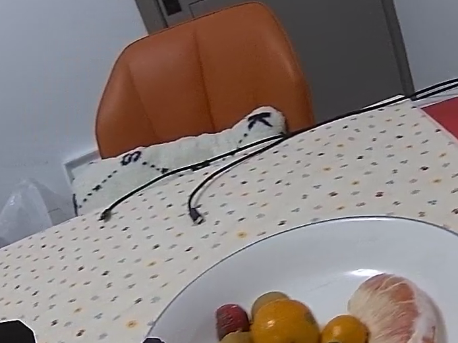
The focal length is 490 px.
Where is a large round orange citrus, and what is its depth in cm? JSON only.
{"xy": [285, 332], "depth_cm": 25.8}
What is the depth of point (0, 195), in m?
1.861
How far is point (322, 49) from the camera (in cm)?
172.1
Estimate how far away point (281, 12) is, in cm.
164.4
